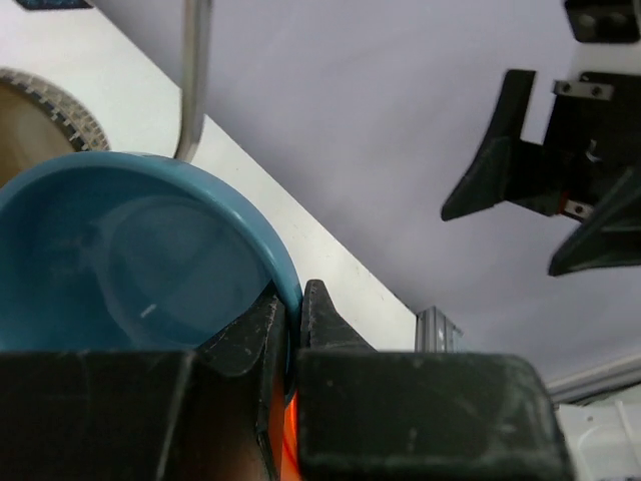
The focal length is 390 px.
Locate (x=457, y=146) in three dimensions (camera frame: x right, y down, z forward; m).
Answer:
(0.208, -0.140, 0.564)

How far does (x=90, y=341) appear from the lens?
0.541 ft

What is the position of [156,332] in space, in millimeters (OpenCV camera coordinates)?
(-70, 39, 174)

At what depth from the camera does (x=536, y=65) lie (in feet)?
1.611

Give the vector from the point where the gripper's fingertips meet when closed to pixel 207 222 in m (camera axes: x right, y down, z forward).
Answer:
(-0.037, -0.025, 0.008)

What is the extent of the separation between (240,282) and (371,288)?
18.96 inches

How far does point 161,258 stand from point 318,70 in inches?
18.12

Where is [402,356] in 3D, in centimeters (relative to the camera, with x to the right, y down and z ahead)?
(0.8, 1.0, 3.5)

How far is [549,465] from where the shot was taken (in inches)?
1.15

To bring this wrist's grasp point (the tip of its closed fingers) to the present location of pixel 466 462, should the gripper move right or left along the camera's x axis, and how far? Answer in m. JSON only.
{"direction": "right", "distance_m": 0.017}

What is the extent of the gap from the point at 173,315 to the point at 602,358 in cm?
81.9

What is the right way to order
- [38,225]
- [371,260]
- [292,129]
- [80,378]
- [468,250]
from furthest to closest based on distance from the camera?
[371,260], [468,250], [292,129], [38,225], [80,378]

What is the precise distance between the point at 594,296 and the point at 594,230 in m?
0.540

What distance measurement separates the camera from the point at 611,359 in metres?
0.706

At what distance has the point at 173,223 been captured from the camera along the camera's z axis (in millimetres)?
159

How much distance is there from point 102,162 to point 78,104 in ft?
0.469

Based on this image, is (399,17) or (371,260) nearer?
(399,17)

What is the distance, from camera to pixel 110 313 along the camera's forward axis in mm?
170

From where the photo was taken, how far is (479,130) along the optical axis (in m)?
0.547

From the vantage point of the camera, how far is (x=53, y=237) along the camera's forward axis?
0.151 metres

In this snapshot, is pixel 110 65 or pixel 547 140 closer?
pixel 547 140

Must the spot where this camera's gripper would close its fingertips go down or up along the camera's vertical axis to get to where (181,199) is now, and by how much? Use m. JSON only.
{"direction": "up", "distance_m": 0.034}

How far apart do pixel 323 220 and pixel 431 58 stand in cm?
29.3

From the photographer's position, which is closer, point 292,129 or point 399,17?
point 399,17

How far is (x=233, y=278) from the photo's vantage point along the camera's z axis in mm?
163

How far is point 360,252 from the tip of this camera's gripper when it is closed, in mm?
547

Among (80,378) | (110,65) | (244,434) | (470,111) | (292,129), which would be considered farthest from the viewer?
(292,129)
